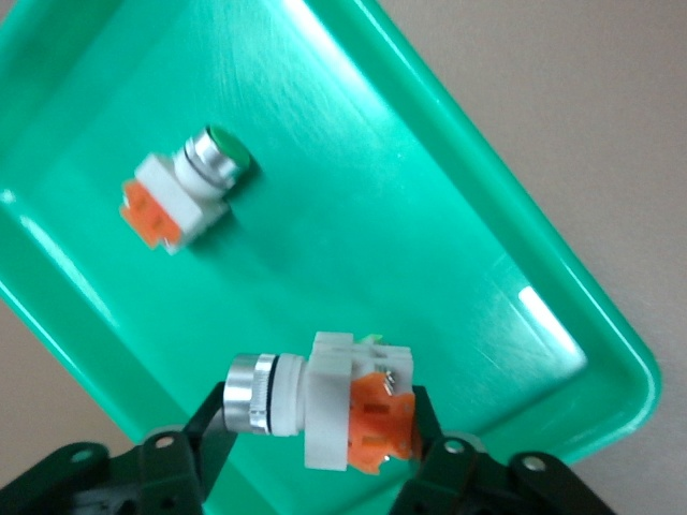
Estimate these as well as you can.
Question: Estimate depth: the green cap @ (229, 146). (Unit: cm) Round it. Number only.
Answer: 20

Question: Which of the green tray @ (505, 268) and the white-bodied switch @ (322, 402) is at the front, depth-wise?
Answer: white-bodied switch

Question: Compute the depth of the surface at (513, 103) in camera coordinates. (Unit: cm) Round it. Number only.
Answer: 19

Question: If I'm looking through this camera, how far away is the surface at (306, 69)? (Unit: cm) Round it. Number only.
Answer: 20

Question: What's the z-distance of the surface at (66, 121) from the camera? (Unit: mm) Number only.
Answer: 228

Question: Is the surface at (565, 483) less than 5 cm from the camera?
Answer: No.

